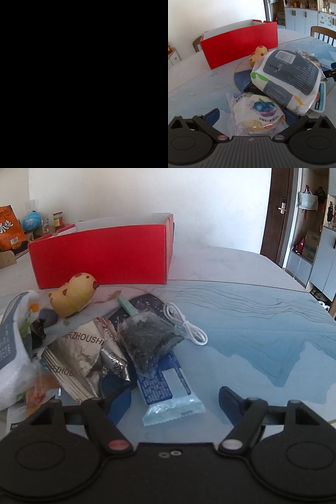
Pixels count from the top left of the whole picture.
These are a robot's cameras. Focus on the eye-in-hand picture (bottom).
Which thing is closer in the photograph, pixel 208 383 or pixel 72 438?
pixel 72 438

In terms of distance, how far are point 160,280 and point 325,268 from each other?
2.35m

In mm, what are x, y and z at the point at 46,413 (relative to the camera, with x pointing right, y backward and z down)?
(-59, -73, 36)

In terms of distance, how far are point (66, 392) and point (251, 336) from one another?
0.22 metres

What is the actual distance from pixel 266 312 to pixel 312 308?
0.427ft

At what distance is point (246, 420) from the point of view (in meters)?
0.07

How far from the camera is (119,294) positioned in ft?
0.94

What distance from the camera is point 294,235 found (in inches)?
83.63

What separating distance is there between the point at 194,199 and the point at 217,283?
37.79 inches

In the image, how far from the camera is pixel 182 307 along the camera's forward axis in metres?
0.28

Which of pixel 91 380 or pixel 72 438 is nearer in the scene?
pixel 72 438

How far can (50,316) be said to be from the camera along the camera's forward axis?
266mm

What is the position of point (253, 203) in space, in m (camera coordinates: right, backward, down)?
(0.532, -0.921, -0.858)

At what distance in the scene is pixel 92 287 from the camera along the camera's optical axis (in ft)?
0.84

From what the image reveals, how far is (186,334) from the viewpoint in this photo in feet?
0.75

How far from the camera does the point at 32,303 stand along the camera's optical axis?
0.516 ft

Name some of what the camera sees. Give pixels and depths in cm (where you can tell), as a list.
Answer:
- pale marbled table [271, 328]: 24.3 cm
- white cable [188, 328]
- red box [103, 258]: 30.3 cm

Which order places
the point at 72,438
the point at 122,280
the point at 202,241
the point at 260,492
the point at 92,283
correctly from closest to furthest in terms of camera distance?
1. the point at 260,492
2. the point at 72,438
3. the point at 92,283
4. the point at 122,280
5. the point at 202,241
